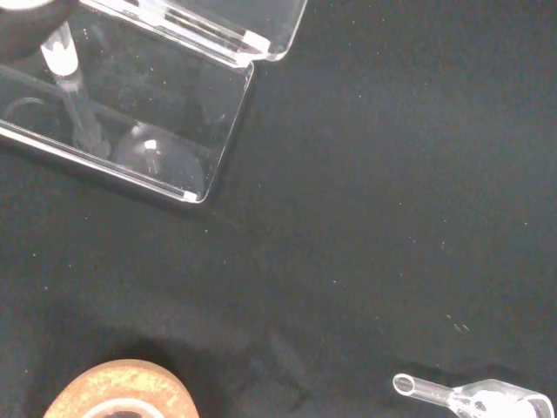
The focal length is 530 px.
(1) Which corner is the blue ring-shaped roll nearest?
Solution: Bottom left, but it's orange-tan, not blue.
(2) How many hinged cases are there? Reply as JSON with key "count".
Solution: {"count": 1}
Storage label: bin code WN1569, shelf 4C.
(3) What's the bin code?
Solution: WN1569
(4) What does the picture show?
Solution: A dark surface with an open clear plastic case at the top left, part of an orange-tan ring-shaped roll at the bottom, and a clear piece with a tube at the bottom right.
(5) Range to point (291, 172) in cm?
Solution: 32.6
